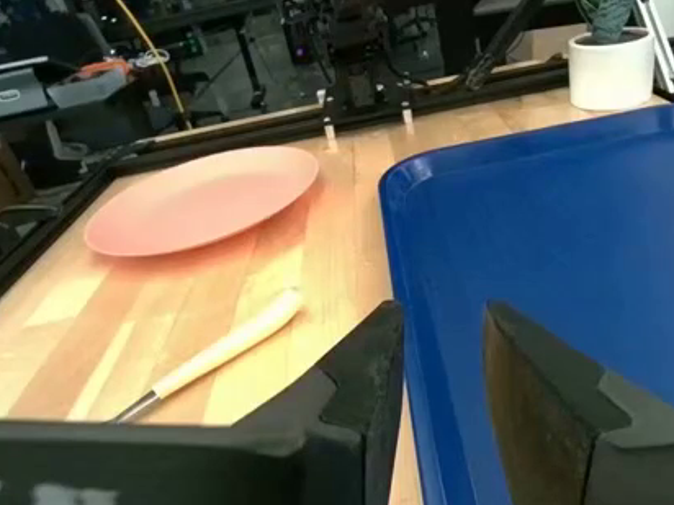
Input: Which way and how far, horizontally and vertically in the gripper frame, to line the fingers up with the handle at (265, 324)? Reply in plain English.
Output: The alignment correction needed for the handle at (265, 324) in the gripper frame is 9.7 cm to the left and 12.8 cm down.
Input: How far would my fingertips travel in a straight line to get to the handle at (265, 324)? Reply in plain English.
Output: The fingertips are 27.3 cm from the handle at (265, 324).
